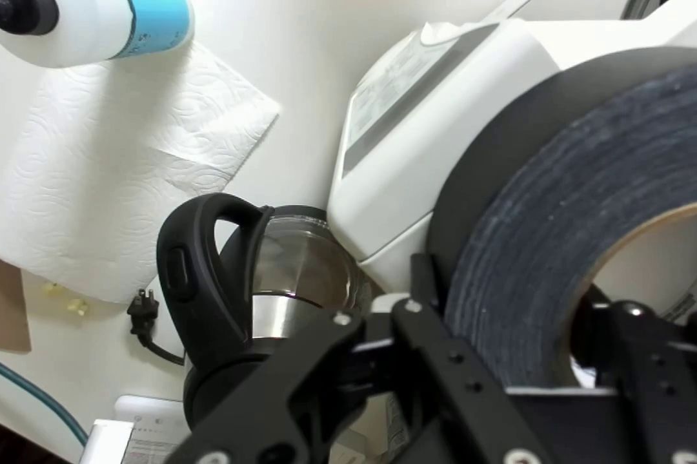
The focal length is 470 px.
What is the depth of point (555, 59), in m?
0.156
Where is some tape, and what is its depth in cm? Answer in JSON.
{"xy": [652, 144], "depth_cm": 11.2}
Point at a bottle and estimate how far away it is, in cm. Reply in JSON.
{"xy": [59, 33], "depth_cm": 24.8}
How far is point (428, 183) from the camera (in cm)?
17.0
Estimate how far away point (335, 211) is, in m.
0.177
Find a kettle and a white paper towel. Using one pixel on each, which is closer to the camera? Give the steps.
Kettle: at (248, 292), depth ≈ 34.1 cm
White paper towel: at (144, 127), depth ≈ 44.2 cm
Comparison: 34.1 < 44.2
Closer: kettle
